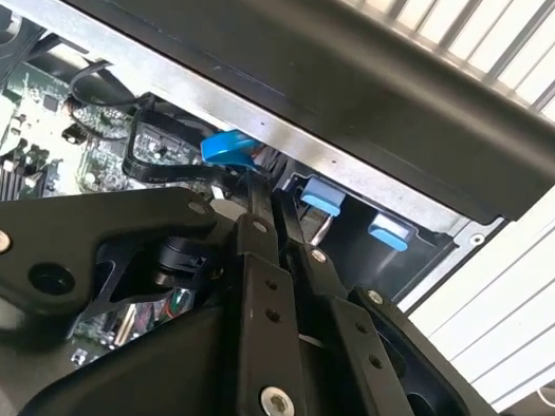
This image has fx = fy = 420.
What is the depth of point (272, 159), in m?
0.17
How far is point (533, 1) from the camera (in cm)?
25.3
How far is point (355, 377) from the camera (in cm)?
7.4
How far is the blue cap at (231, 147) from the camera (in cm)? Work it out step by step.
Actual span ≈ 2.0 cm
Edges: (201, 145), (254, 150)
Span in pixels = √((254 - 201)² + (150 - 145)²) = 53 px
Depth = focal length × actual span / span in pixels = 420 × 2.0 / 53 = 15.8 cm
